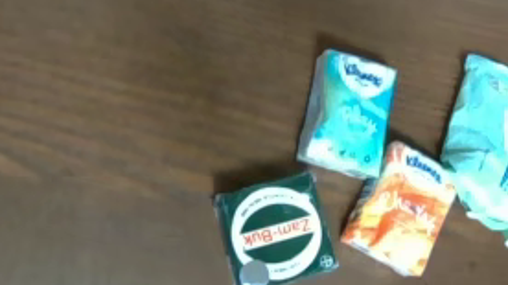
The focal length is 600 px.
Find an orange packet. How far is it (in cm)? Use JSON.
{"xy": [404, 206], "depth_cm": 37.6}
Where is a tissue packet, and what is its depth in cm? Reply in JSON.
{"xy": [501, 118], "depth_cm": 39.9}
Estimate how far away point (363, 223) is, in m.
0.376
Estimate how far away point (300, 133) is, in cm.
40.3
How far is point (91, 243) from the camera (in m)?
0.361
